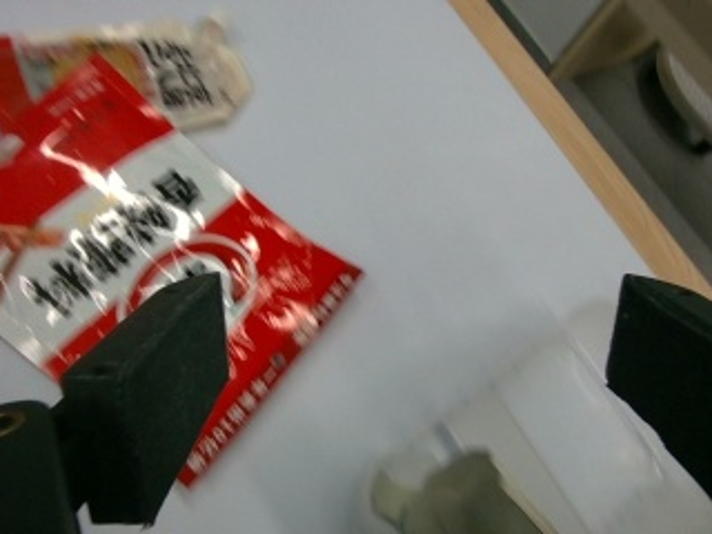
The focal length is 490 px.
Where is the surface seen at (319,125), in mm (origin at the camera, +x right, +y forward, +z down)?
(-28, 376, -110)

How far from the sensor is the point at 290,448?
0.884ft

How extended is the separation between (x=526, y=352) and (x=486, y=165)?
165mm

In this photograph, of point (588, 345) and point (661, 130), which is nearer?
point (588, 345)

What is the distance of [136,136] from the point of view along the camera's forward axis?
0.994 feet

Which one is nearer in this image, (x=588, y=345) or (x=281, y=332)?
(x=281, y=332)

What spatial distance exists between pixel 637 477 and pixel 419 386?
173 millimetres

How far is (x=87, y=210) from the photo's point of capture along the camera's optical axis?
278 millimetres

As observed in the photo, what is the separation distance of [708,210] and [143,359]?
1883 millimetres

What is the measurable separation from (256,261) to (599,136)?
1.527m

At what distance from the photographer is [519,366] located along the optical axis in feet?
1.112

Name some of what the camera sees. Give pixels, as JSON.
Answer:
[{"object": "clear container", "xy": [526, 443]}]

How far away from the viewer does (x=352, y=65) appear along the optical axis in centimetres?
41.5

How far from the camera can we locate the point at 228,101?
0.351 m

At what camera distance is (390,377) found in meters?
0.306

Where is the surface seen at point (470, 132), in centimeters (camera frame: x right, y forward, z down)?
(10.2, 42.5, -12.0)

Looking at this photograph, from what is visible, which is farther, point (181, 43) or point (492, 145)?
point (492, 145)

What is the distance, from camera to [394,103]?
0.411m
